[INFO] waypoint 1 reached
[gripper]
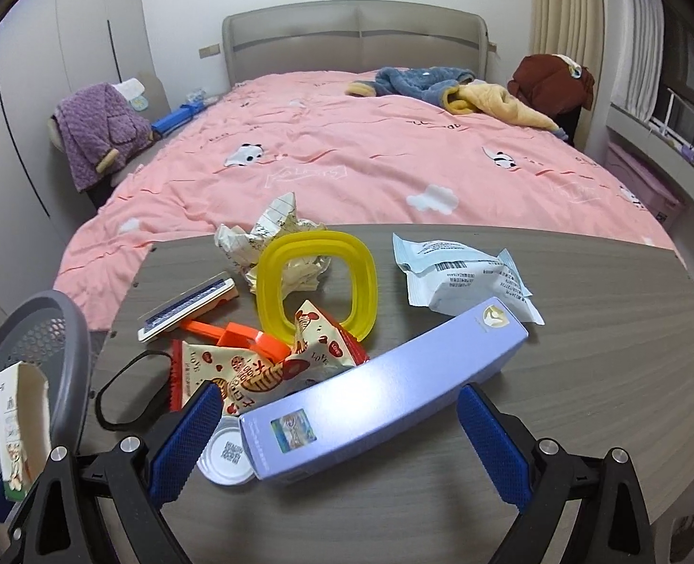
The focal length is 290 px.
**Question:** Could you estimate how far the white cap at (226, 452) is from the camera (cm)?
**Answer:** 13.8 centimeters

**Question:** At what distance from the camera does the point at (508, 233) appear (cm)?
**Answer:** 26.2 centimeters

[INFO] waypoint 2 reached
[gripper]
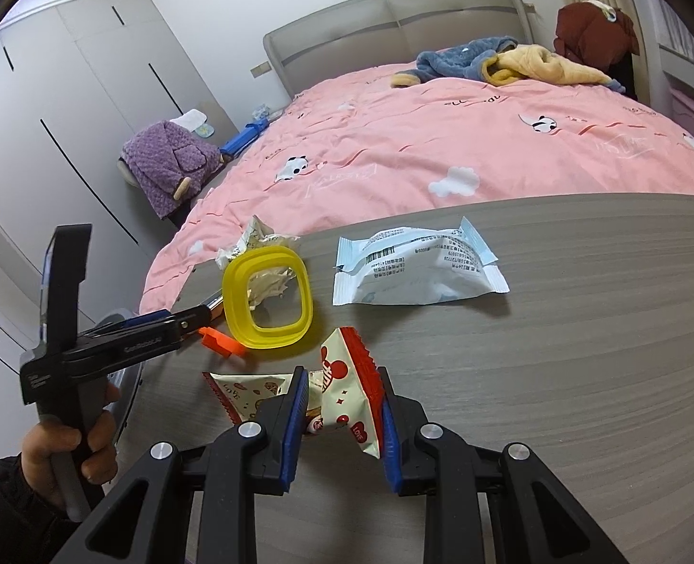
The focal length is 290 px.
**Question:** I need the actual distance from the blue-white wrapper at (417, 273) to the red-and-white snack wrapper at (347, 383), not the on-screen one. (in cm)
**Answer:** 9.2 centimeters

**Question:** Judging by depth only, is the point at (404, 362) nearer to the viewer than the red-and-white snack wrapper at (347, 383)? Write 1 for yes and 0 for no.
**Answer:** 0

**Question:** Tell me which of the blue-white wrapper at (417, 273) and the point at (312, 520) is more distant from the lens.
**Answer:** the blue-white wrapper at (417, 273)

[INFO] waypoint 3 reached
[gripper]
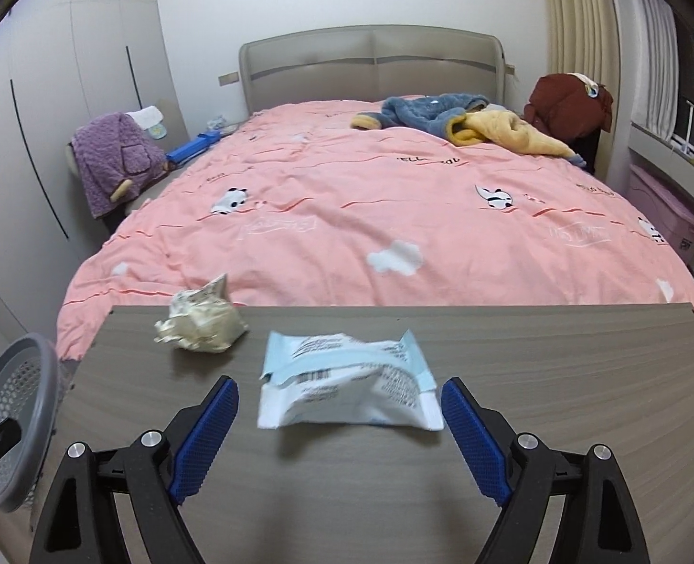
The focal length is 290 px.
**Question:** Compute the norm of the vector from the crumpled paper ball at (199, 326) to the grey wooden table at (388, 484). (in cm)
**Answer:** 16.7 centimeters

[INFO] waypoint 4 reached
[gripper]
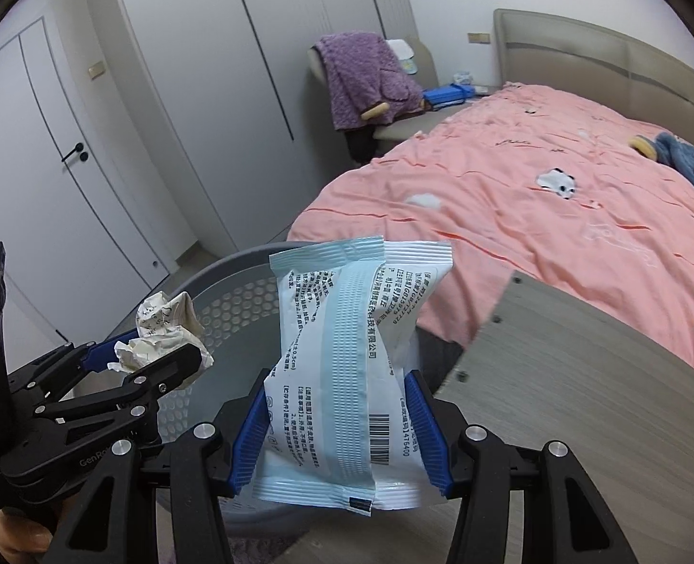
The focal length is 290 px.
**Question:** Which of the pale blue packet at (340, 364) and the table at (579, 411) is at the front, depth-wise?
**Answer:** the pale blue packet

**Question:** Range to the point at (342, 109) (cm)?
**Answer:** 107.0 centimeters

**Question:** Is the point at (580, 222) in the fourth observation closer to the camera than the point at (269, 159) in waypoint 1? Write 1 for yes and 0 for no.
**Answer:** 1

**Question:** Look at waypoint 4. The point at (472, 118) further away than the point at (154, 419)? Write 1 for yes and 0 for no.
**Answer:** 1

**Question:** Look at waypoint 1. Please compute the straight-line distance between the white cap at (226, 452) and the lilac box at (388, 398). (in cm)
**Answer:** 10.1 centimeters

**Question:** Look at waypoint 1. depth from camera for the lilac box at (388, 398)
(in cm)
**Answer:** 11.9 centimeters

